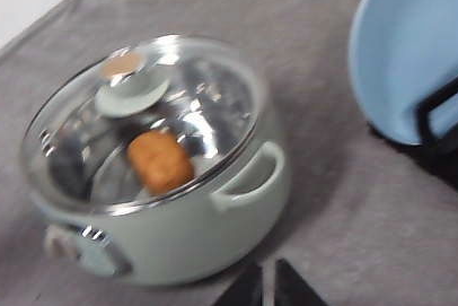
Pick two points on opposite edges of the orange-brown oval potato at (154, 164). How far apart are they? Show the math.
True span ≈ 5.0 cm
Opposite edges: (139, 175), (181, 146)
Span in pixels = √((181 - 139)² + (175 - 146)²) = 51 px
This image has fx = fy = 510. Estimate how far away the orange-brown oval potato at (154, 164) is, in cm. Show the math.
Distance from the camera = focal length · true span / span in pixels = 510 · 5.0 / 51 = 50.0 cm
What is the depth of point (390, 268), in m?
0.471
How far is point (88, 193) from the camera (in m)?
0.504
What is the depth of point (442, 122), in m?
0.541
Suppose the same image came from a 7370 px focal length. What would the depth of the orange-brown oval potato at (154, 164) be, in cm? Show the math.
Distance from the camera = focal length · true span / span in pixels = 7370 · 5.0 / 51 = 722.5 cm
